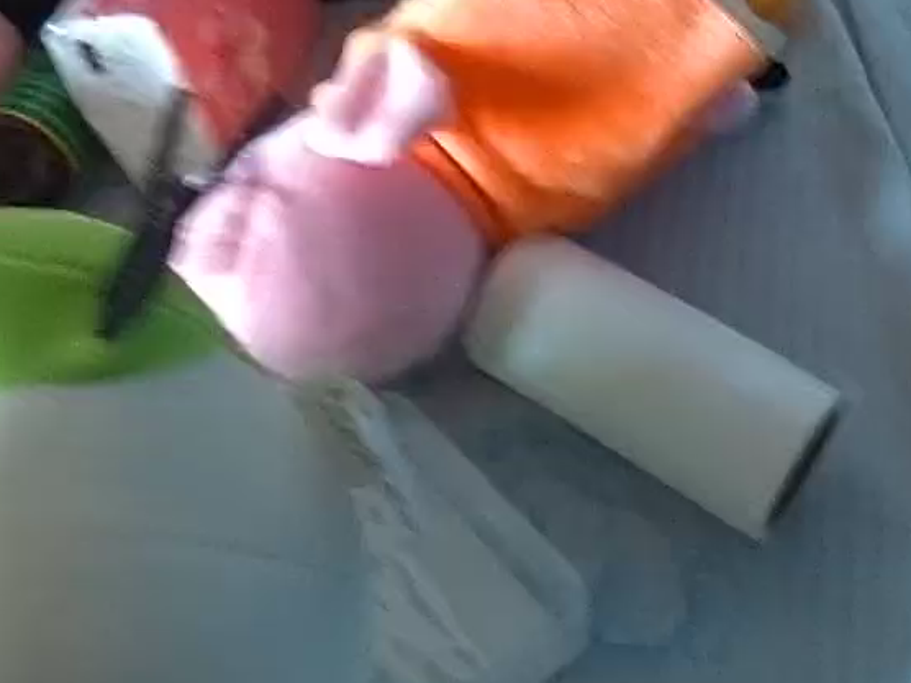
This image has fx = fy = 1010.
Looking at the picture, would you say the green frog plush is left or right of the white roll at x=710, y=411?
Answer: left
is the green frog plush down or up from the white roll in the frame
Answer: down
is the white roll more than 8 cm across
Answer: nope
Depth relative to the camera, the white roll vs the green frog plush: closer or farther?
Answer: farther
